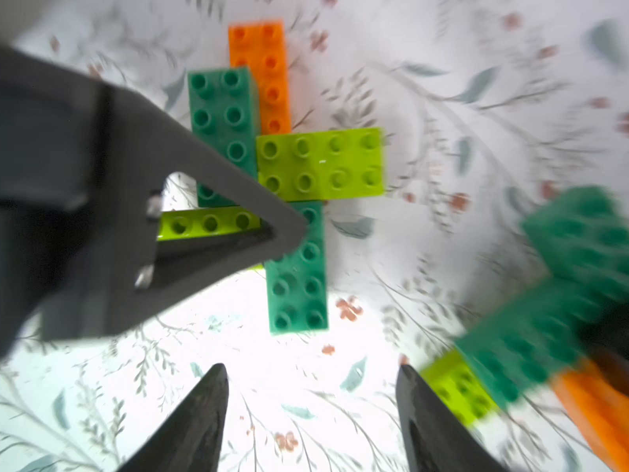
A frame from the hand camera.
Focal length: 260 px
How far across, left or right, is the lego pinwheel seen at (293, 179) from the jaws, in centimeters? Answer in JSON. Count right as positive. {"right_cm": -1.1}
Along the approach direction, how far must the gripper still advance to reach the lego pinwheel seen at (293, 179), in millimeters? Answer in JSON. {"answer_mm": 66}
